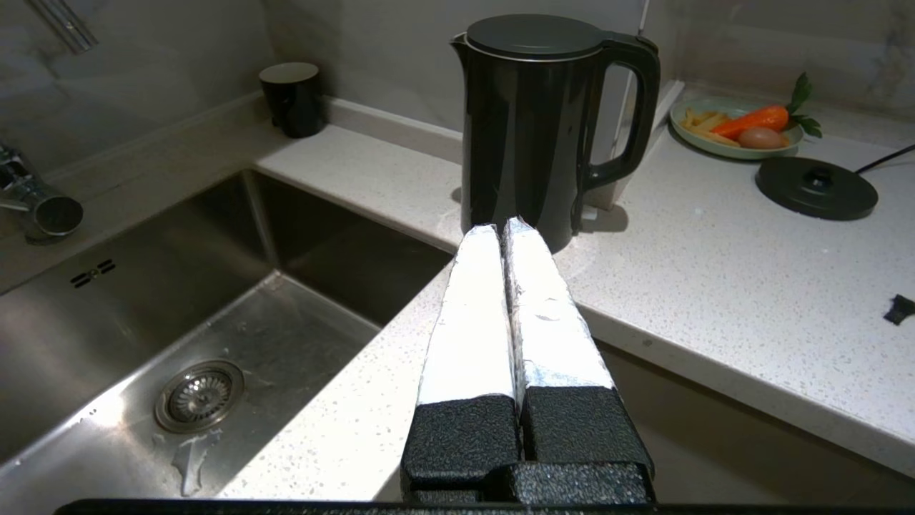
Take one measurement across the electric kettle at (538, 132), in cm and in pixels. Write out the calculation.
Actual span ~ 19.2 cm
Endpoints: (462, 137), (651, 126)
Apparent span = sqrt((651 - 462)**2 + (137 - 126)**2) = 189 px
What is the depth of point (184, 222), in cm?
65.8
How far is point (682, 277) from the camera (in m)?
0.511
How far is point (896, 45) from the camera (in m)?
0.672
